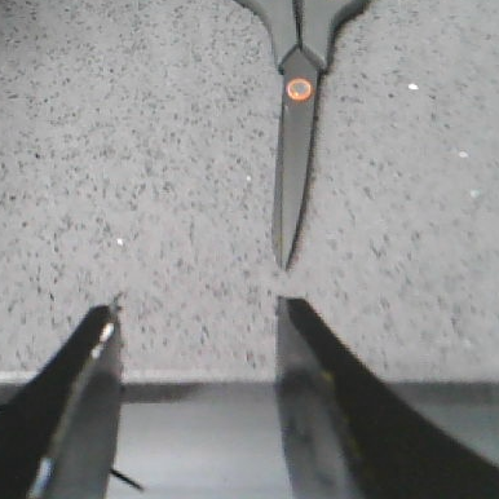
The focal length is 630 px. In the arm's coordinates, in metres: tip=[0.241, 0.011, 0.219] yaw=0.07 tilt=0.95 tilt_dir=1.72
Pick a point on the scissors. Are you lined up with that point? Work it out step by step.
Scissors: at (296, 48)
Spot straight below the gripper: (240, 455)
Error right in the picture ≈ 0.038 m
Error up in the picture ≈ 0.166 m
Picture right, in the arm's axes = (cos(yaw), sin(yaw)) = (cos(0.07), sin(0.07)) = (0.998, 0.070)
Picture up, in the arm's axes = (-sin(yaw), cos(yaw)) = (-0.070, 0.998)
Move = error right · picture right + error up · picture up = 0.038 · (0.998, 0.070) + 0.166 · (-0.070, 0.998) = (0.026, 0.168) m
New position = tip + move = (0.241, 0.011) + (0.026, 0.168) = (0.267, 0.179) m
Length of the move = √(0.026² + 0.168²) = 0.170 m
Lined up (within 0.02 m)? 0.170 ≥ 0.02, so no
